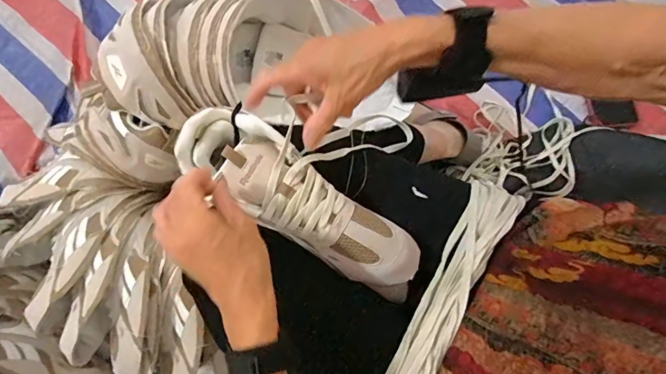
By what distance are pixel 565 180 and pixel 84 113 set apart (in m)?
0.754

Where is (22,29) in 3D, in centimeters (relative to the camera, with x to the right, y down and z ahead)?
(-65.9, -33.4, 83.6)

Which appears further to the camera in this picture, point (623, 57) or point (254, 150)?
point (254, 150)

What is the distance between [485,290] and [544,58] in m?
0.207

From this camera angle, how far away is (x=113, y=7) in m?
0.873

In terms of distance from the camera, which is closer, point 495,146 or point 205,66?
point 205,66

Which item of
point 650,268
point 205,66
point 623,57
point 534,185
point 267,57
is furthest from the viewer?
point 534,185

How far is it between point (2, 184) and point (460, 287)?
0.847 m

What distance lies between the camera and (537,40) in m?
0.307

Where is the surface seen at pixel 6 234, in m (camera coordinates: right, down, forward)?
(-0.538, 0.079, 0.636)

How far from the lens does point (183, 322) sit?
0.539 m

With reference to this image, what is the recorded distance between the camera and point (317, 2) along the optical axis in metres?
0.459

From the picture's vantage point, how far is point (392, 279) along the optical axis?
0.415 metres

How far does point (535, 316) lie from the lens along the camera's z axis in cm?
34.5

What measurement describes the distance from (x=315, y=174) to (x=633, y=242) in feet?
0.803

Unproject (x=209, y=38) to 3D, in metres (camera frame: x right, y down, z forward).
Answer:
(-0.133, -0.159, 0.441)

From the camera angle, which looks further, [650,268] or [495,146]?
[495,146]

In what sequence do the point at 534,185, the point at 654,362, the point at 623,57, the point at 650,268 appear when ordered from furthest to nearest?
the point at 534,185, the point at 623,57, the point at 650,268, the point at 654,362

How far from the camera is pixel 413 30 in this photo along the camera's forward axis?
31.5 cm

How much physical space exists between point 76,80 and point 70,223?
413mm

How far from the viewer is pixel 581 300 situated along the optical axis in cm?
29.6

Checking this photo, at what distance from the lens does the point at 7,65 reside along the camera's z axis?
82.7 centimetres

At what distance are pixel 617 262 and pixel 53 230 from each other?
617 millimetres
